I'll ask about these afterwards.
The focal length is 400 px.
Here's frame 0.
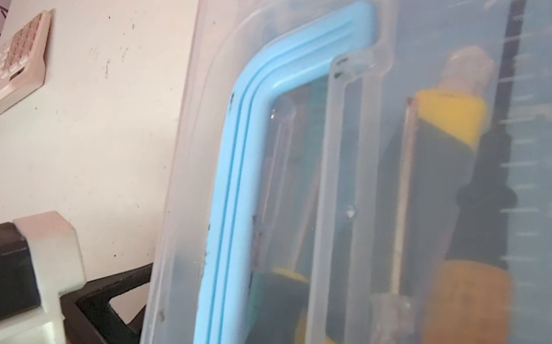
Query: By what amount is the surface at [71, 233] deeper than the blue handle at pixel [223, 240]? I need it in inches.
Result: 1.2
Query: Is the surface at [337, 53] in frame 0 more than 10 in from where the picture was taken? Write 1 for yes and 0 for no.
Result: 0
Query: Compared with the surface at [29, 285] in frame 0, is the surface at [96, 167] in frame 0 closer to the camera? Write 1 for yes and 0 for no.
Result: 0
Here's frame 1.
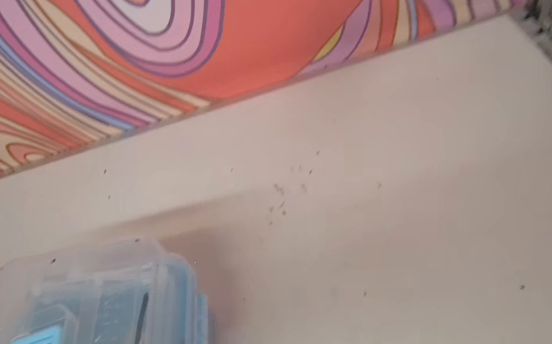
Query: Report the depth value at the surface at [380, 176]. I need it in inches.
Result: 16.5
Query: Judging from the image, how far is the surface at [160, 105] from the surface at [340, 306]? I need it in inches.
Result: 14.8
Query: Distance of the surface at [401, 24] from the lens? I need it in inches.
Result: 21.8
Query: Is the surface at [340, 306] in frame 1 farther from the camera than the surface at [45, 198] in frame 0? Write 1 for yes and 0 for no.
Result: 0
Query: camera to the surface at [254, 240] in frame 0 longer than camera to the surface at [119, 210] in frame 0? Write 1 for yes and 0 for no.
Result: 0
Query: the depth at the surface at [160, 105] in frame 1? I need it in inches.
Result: 22.4
